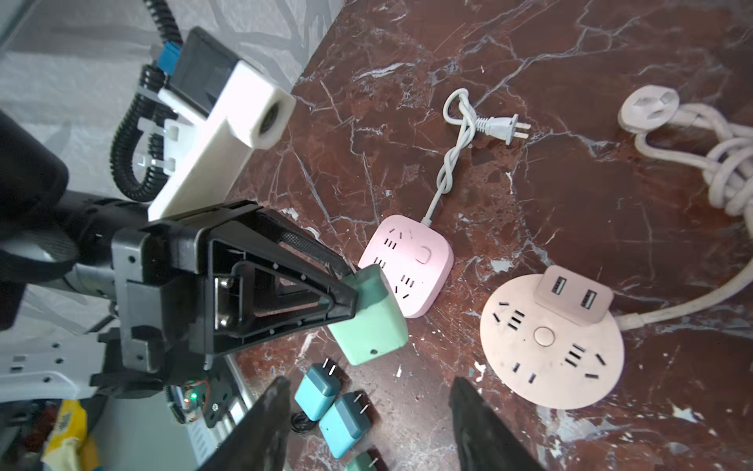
**if the hand moves 6 cm straight ahead, does it still fall short of the teal plug @ column 317, row 391
Return a boolean.**
True

**Figure out if the end effector must move up or down in its own image frame to point at the teal plug @ column 317, row 391. Tell me briefly.**
Down, as the camera sees it.

**Tell me which way, left or right, the TCP should go for the teal plug @ column 317, row 391. Tell me briefly.**
For the teal plug @ column 317, row 391, it's left.

